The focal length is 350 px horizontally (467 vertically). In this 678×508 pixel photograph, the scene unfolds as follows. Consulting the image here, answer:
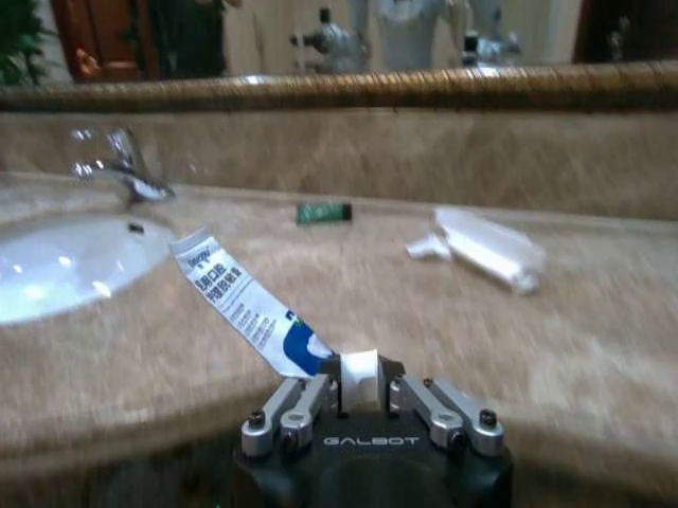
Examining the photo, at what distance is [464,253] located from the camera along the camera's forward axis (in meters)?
0.482

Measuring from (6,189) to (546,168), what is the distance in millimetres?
1167

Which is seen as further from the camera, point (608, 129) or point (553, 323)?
point (608, 129)

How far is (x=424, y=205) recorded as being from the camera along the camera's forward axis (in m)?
0.637

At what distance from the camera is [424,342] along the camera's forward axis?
0.367 m

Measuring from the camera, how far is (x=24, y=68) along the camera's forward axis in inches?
43.02

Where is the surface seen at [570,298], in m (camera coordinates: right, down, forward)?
(0.272, 0.035, 0.406)

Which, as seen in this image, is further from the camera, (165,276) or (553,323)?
(165,276)

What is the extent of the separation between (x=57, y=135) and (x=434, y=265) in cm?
98.4

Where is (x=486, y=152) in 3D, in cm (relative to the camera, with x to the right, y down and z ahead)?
(24.6, -13.6, 58.2)

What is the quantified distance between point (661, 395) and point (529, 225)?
0.289m

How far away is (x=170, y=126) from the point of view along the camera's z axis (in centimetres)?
76.8

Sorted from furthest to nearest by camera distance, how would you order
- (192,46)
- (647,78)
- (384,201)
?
1. (192,46)
2. (384,201)
3. (647,78)

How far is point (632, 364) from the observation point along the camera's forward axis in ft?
1.064

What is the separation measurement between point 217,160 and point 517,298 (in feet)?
2.056

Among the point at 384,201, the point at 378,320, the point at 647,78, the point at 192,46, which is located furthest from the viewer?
the point at 192,46

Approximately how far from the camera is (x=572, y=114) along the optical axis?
527mm

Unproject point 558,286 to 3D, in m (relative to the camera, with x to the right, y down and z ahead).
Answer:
(0.271, 0.025, 0.428)

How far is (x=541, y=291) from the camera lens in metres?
0.422

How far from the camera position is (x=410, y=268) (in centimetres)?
48.0

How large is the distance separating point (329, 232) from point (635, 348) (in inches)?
16.00

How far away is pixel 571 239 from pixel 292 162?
50.0cm
